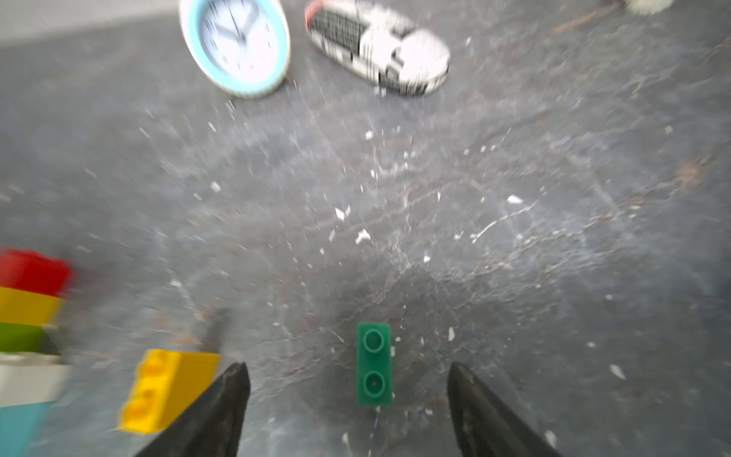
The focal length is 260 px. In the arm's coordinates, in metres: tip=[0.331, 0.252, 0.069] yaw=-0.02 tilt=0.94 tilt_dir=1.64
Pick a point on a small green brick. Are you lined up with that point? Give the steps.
Small green brick: pixel (374, 364)
Spot straight below the gripper: (358, 374)
Error right in the picture ~ 0.007 m
Error up in the picture ~ 0.004 m
Picture right, in the arm's axes = (cos(yaw), sin(yaw)) = (cos(-0.02), sin(-0.02)) = (1.000, -0.020)
Picture up, in the arm's axes = (-sin(yaw), cos(yaw)) = (0.020, 1.000)
Move = error right * picture right + error up * picture up = 0.007 * (1.000, -0.020) + 0.004 * (0.020, 1.000) = (0.007, 0.004) m
New position = tip + move = (0.331, 0.252) + (0.007, 0.004) = (0.338, 0.256) m
Length of the move = sqrt(0.007**2 + 0.004**2) = 0.008 m
Lined up (within 0.02 m)? 0.008 < 0.02, so yes
